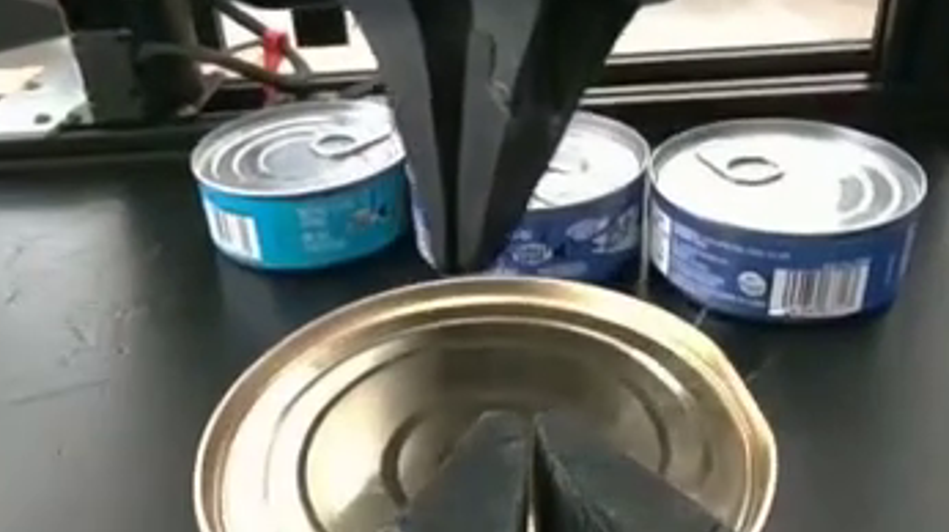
Operator: What's the grasp width for the can at pixel (788, 198)? Use mm. Format: JSON
Robot: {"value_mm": 77}
Operator: Measure the small blue-labelled tin at pixel (577, 239) to the can at pixel (788, 198), straight line. Use mm. Format: JSON
Robot: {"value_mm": 66}
